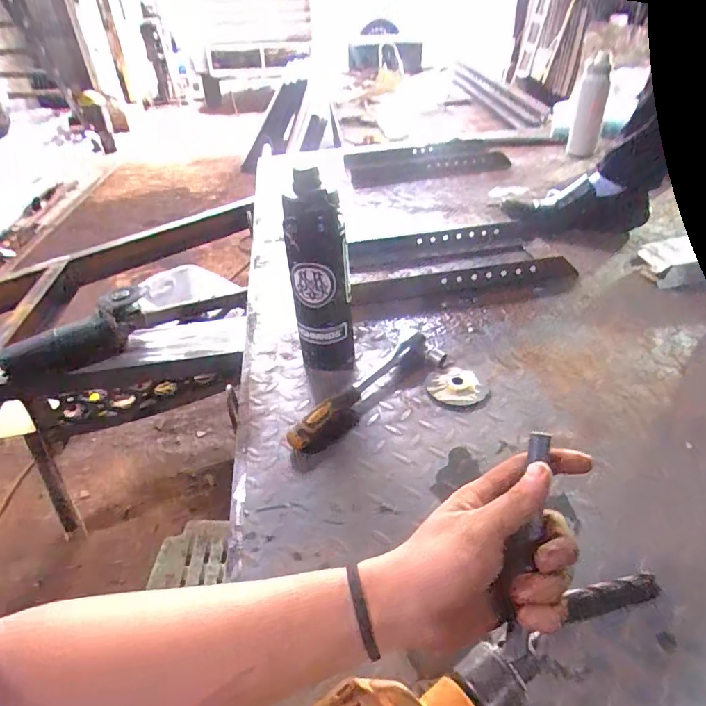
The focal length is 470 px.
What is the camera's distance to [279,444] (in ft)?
1.817

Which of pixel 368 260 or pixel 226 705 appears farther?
pixel 368 260

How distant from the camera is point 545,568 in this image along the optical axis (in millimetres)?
291

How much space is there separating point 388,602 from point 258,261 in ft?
2.557

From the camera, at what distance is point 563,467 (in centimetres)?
32.4

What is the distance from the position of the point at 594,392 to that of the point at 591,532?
0.201 metres

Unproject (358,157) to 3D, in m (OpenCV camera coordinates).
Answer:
(0.017, -0.636, 1.527)

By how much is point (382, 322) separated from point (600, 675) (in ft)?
1.663

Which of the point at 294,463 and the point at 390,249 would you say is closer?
the point at 294,463

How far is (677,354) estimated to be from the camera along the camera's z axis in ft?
2.107

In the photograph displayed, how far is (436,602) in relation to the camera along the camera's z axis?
0.926 feet

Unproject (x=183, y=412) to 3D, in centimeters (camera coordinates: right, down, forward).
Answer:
(-78.2, 27.5, 217.3)

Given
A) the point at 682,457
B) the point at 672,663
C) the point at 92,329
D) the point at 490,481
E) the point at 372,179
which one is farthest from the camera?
the point at 372,179

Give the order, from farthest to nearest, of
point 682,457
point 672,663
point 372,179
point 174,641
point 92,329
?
point 372,179 > point 92,329 > point 682,457 > point 672,663 > point 174,641

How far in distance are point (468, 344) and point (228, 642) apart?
1.704 ft

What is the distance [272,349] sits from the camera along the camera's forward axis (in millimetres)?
708

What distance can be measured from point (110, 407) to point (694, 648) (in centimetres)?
155.2

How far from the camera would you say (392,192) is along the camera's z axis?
124.9 centimetres

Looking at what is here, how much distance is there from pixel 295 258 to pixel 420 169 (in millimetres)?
956

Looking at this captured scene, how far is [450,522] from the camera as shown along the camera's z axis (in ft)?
0.976

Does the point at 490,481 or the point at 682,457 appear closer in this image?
the point at 490,481

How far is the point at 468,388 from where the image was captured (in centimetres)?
60.5

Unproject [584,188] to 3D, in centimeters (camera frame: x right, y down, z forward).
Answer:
(46.9, -33.3, 95.2)
